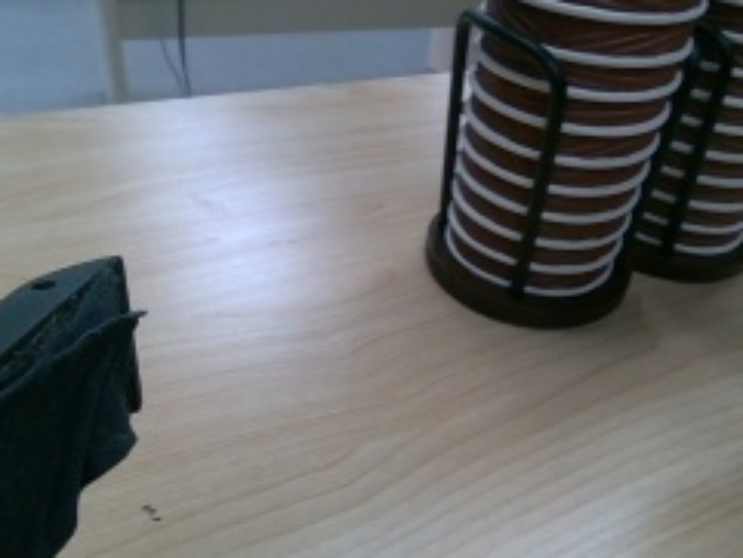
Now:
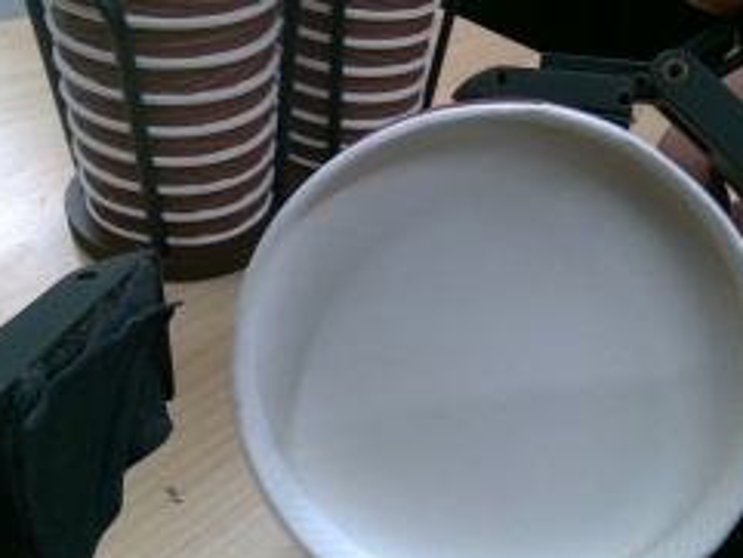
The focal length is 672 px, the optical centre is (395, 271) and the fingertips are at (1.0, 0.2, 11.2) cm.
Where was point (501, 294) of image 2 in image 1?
out of view
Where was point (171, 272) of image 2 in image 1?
[516, 317]
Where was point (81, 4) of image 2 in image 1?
[523, 74]
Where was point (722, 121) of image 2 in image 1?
out of view
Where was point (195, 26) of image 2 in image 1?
[614, 100]
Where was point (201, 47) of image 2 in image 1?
[611, 119]
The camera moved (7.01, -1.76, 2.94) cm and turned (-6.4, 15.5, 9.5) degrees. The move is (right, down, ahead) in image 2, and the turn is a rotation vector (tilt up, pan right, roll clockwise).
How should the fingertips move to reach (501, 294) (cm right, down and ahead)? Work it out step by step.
In image 1: out of view, so can't triangulate
Estimated depth: about 9.0 cm
Right of the camera = (x - centre x) * depth / focal length = (501 - 395) * 9.0 / 672 = 1.4 cm
Down from the camera = (y - centre y) * depth / focal length = (294 - 271) * 9.0 / 672 = 0.3 cm
From the fingertips = (right, down, depth) - fingertips = (1.4, 0.3, 9.0) - (1.0, 0.2, 11.2) = (0.4, 0.1, -2.2) cm
Would closing now pinch that exact spot? yes
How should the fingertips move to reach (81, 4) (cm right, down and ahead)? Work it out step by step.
In image 1: (523, 74)
Lens distortion: small
Without the rotation = (523, 74) rotated by (6.4, -15.5, -9.5) degrees = (300, -13)
Disparity in x = 300 - 81 = 219 px
Pixels from centre = 300 - 395 = -95 px
Depth = (focal length * move right - pixels from centre * move ahead) / disparity = (672 * 7.01 - (-95) * 2.94) / 219 = (4710.72 - (-279.3)) / 219 = 4990.02 / 219 = 22.8 cm
Right of the camera = (x - centre x) * depth / focal length = (81 - 395) * 22.8 / 672 = -10.7 cm
Down from the camera = (y - centre y) * depth / focal length = (4 - 271) * 22.8 / 672 = -9.1 cm
From the fingertips = (right, down, depth) - fingertips = (-10.7, -9.1, 22.8) - (1.0, 0.2, 11.2) = (-11.7, -9.3, 11.6) cm
Would closing now pinch that exact spot? no
